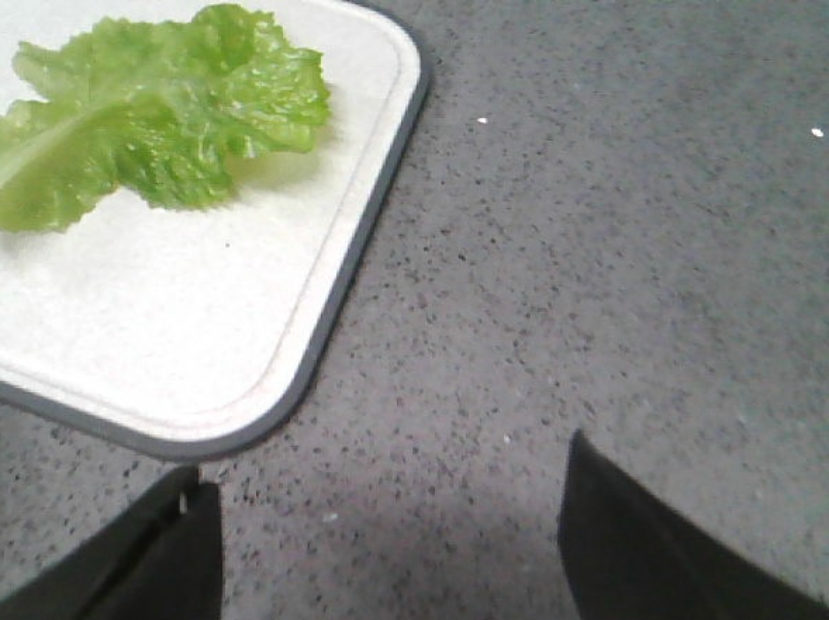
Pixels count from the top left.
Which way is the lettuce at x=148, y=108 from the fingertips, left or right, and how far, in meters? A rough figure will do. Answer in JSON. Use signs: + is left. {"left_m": 0.10}
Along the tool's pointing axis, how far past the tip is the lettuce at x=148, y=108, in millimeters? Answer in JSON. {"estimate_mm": 193}
